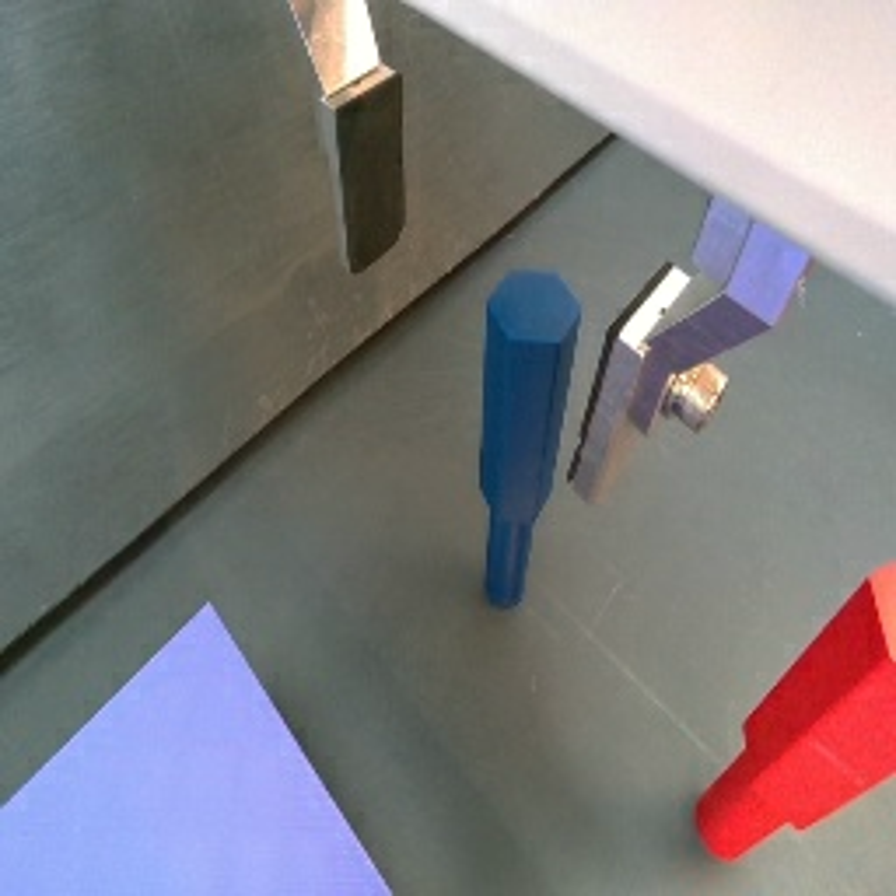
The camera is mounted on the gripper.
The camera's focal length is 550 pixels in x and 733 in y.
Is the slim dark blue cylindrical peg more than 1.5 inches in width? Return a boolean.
False
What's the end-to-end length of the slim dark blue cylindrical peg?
3.9 inches
